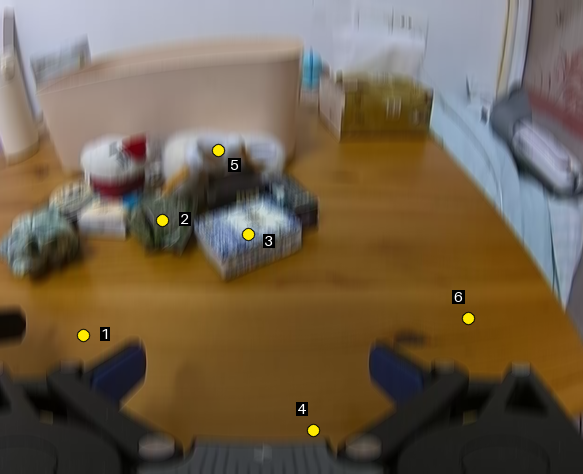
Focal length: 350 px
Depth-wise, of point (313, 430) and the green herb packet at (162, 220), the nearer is point (313, 430).
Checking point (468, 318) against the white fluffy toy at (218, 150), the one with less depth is point (468, 318).
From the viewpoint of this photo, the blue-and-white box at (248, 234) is 23.2 centimeters away.
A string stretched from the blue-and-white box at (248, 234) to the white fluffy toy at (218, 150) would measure 7.7 centimeters.
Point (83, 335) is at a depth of 18.6 centimeters.
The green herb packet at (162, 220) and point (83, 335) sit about 9.7 centimeters from each other.
